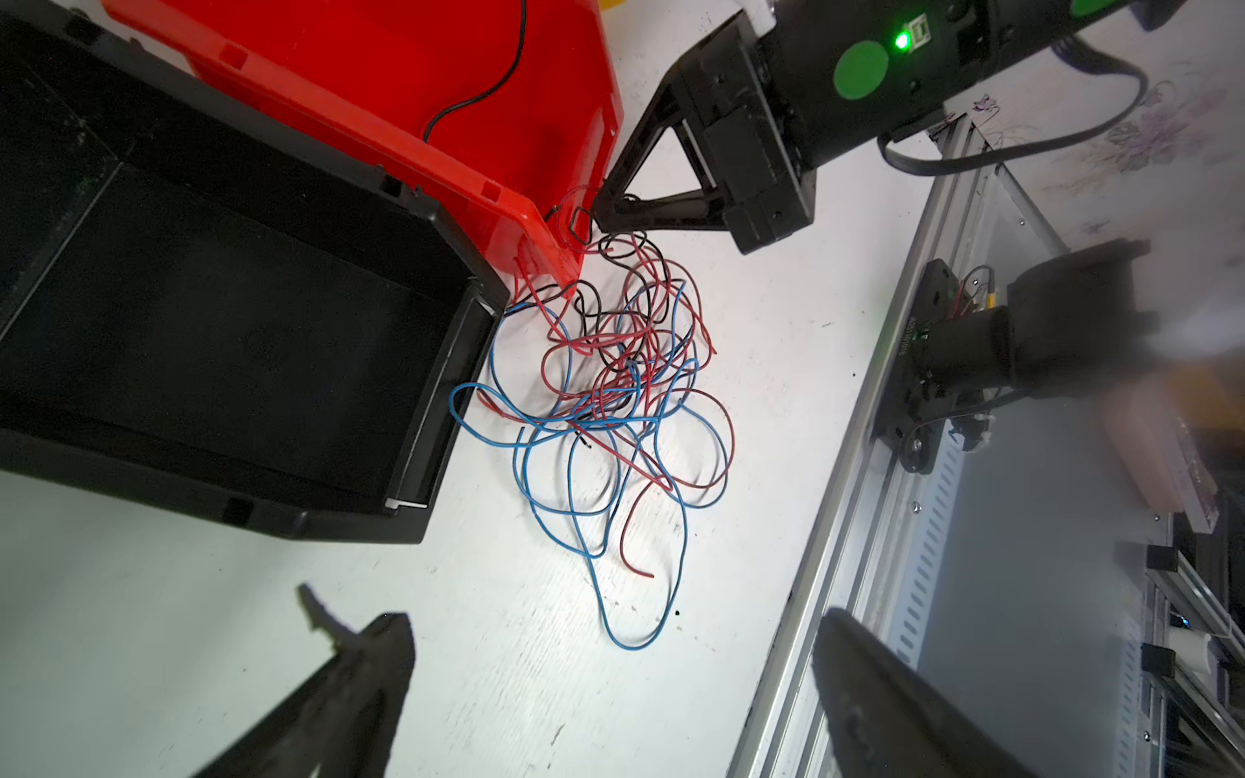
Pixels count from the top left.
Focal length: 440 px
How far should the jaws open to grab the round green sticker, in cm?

1.6 centimetres

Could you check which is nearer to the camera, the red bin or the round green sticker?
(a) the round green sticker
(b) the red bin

a

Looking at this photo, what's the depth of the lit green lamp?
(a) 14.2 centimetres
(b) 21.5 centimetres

a

